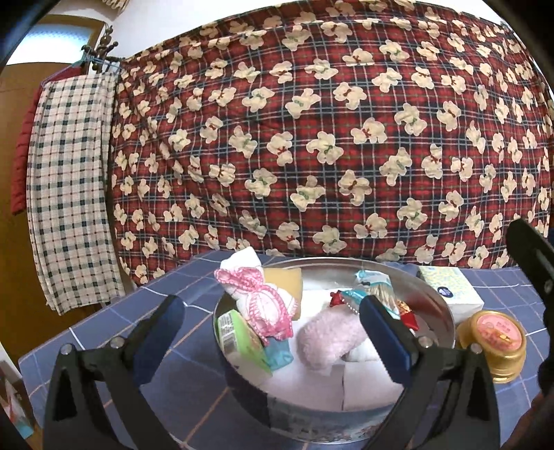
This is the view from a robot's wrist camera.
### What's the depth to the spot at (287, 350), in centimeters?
20.4

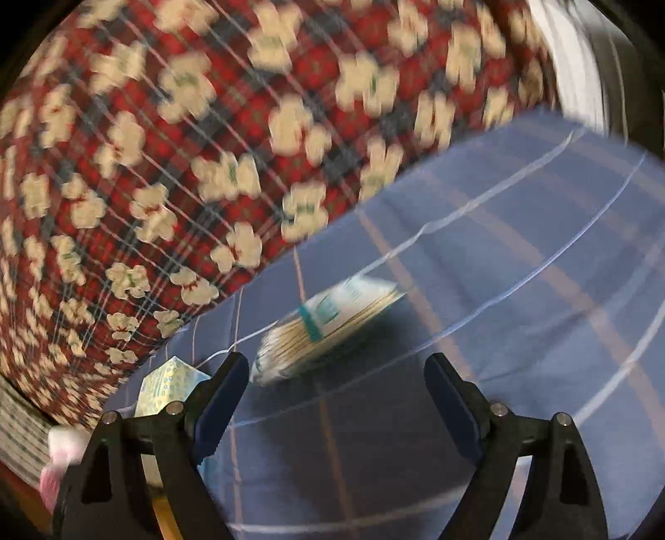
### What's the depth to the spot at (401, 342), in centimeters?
16.1

